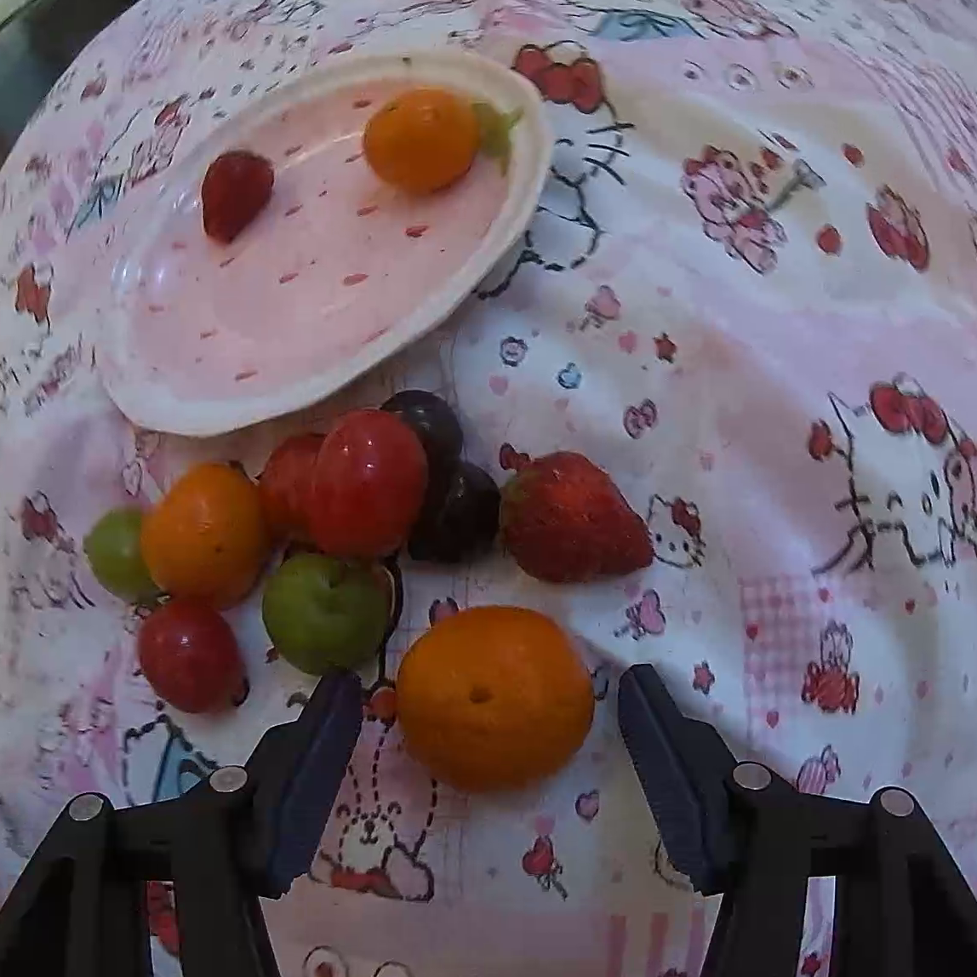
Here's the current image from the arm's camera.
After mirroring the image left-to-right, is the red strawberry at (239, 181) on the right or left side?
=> right
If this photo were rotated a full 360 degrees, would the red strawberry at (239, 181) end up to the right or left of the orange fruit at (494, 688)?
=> left
